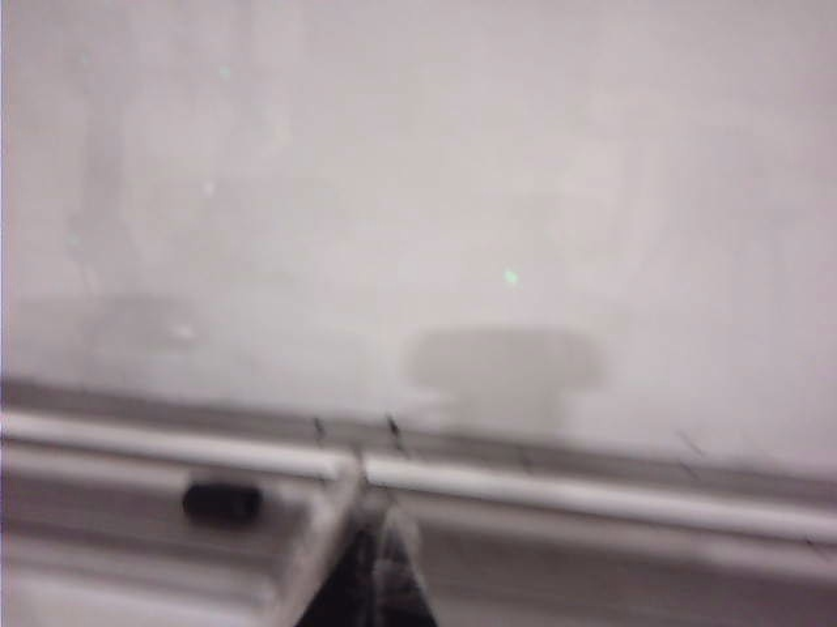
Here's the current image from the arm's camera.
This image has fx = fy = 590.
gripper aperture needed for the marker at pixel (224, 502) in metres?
0.022 metres
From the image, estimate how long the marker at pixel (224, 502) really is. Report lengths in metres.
0.038 metres
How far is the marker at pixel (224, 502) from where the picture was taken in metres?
0.286 metres
